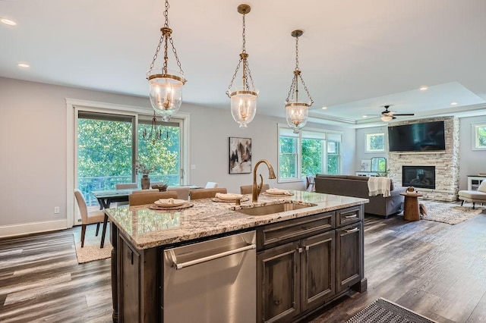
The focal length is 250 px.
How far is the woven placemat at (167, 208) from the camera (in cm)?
211.3
